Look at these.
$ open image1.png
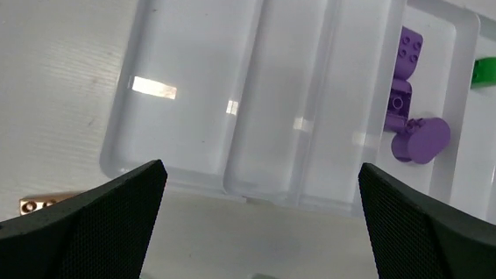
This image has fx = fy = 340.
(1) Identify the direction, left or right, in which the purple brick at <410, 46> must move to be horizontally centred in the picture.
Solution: left
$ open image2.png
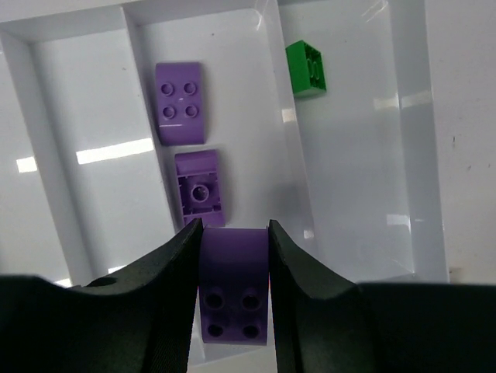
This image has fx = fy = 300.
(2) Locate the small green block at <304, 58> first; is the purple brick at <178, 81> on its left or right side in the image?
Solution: left
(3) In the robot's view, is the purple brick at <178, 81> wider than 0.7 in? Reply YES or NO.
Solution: YES
